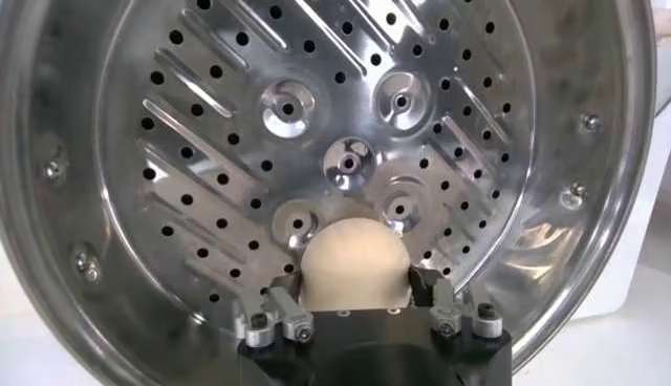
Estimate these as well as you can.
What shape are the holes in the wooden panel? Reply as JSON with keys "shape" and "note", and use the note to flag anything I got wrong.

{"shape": "round", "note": "the panel is shiny metal, not wood"}

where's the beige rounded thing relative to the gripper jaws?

between the jaws

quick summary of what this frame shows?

A wrist or gripper camera looks into a round, shiny metal vessel with a perforated surface, with a smooth beige rounded object at the gripper's jaws.

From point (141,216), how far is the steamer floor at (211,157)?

I get 0.051 metres.

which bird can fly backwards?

hummingbird

